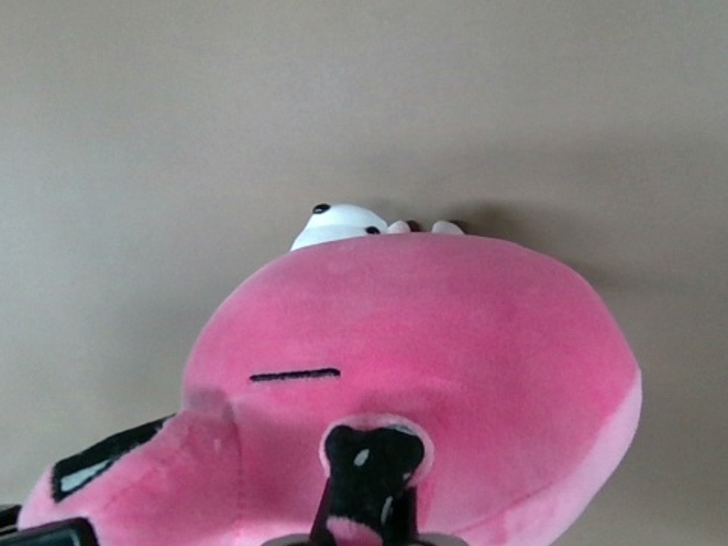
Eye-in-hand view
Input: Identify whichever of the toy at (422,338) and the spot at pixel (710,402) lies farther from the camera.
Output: The spot at pixel (710,402) is the more distant one.
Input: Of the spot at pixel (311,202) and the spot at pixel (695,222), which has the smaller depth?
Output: The spot at pixel (695,222) is in front.
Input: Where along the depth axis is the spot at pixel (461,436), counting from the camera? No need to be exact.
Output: Close to 18cm.
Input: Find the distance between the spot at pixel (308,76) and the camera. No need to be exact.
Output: 58cm from the camera.
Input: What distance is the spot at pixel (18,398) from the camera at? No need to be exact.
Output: 118cm from the camera.
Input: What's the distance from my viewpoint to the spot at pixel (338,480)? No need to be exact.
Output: Around 14cm.
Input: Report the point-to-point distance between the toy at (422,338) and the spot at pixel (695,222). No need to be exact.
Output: It comes to 32cm.
